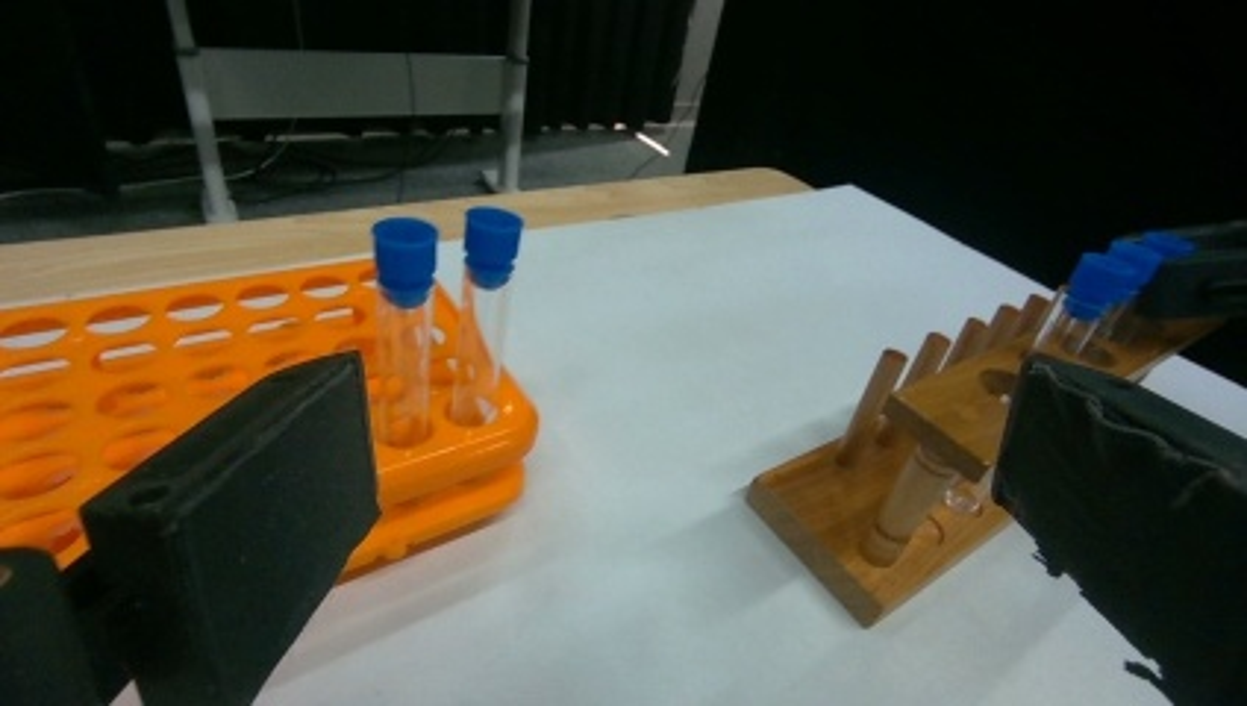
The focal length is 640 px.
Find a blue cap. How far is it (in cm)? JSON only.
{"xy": [404, 236], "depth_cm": 15.8}
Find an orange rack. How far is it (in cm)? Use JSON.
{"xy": [122, 363], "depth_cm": 20.5}
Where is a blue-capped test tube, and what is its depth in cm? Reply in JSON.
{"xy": [495, 227], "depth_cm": 17.4}
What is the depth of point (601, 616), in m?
0.214
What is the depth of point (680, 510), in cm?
25.8
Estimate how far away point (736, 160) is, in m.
1.548
